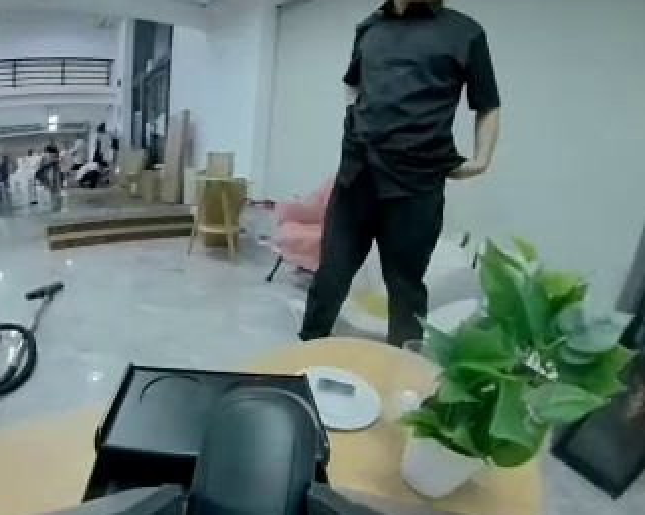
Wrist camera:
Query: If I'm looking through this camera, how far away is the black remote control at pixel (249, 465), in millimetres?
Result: Roughly 84 mm.
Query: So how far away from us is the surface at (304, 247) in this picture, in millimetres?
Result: Depth: 2010 mm.
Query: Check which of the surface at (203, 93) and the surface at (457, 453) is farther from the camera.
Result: I think the surface at (203, 93).
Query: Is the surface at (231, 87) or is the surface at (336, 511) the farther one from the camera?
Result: The surface at (231, 87) is farther.
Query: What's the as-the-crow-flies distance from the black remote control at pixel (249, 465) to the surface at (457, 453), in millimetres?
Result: 294 mm
